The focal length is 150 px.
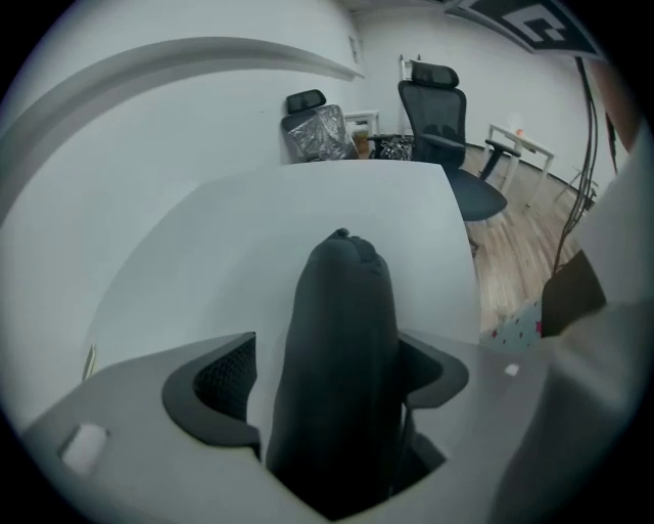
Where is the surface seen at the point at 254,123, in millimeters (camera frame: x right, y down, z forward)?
(-462, -898, 775)

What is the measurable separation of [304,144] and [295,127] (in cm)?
17.0

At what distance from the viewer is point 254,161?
2.936ft

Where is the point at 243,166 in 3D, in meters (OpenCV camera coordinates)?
(-0.515, -0.588, 0.830)

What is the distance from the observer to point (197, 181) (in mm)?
601

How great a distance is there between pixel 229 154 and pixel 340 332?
1.066m

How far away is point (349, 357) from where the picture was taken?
0.276 ft

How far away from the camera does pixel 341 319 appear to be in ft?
0.295

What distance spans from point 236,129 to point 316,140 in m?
0.591

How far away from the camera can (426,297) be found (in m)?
0.156

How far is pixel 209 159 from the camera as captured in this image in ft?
2.031

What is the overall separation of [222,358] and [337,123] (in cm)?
151.3

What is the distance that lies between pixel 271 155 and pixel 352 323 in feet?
4.280

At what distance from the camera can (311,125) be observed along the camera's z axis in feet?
3.205

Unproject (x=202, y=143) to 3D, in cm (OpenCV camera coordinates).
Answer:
(-61.9, -58.4, 55.0)

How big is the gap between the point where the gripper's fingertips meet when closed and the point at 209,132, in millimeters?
1035

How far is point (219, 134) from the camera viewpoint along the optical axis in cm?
60.6

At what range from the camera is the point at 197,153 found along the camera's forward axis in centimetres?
54.6

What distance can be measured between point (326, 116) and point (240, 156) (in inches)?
30.01
